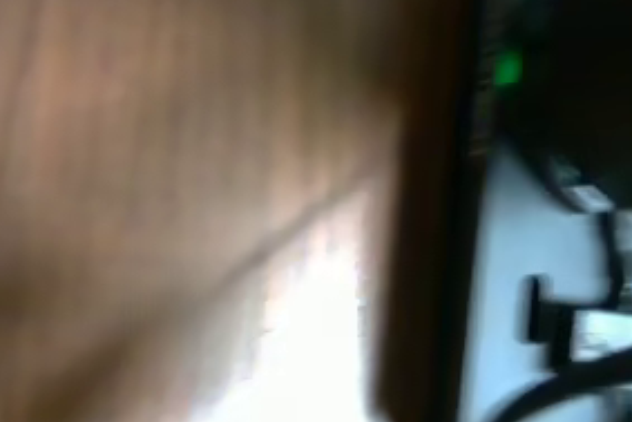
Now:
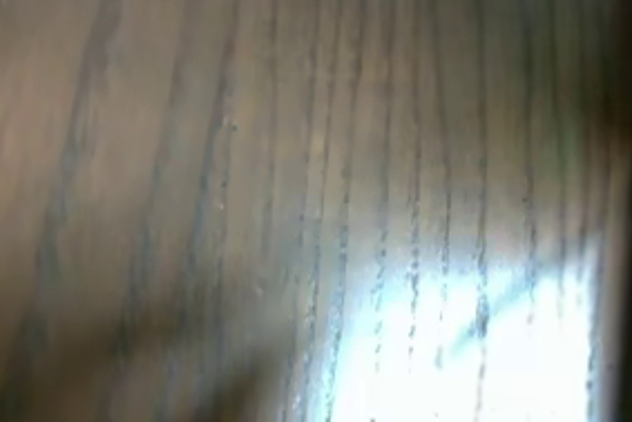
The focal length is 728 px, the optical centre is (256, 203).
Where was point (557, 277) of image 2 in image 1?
[328, 217]
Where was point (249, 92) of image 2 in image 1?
[52, 47]
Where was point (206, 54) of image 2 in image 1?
[13, 12]
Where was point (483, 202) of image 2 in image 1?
[266, 150]
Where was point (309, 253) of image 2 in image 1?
[104, 191]
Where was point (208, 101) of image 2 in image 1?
[15, 54]
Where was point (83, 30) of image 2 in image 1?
out of view
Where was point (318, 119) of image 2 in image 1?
[116, 72]
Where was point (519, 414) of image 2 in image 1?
[292, 334]
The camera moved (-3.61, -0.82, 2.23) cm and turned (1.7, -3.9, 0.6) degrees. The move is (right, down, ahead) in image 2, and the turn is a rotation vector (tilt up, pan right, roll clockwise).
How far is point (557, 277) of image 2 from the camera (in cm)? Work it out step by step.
Match in image 1: (328, 217)
Lens distortion: small
Without the rotation = (328, 217) rotated by (-1.7, 3.9, -0.6) degrees = (379, 238)
Disparity in x = 379 − 557 = -178 px
Pixels from centre = 379 − 256 = 123 px
Depth = (focal length × move right − pixels from centre × move ahead) ÷ disparity = (728 × (-3.61) − 123 × 2.23) ÷ (-178) = (-2628.08 − 274.29) ÷ (-178) = -2902.37 ÷ (-178) = 16.3 cm
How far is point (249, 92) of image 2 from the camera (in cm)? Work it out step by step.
Match in image 1: (52, 47)
Lens distortion: small
Without the rotation = (52, 47) rotated by (-1.7, 3.9, -0.6) degrees = (104, 74)
Disparity in x = 104 − 249 = -145 px
Pixels from centre = 104 − 256 = -152 px
Depth = (focal length × move right − pixels from centre × move ahead) ÷ disparity = (728 × (-3.61) − (-152) × 2.23) ÷ (-145) = (-2628.08 − (-338.96)) ÷ (-145) = -2289.12 ÷ (-145) = 15.8 cm
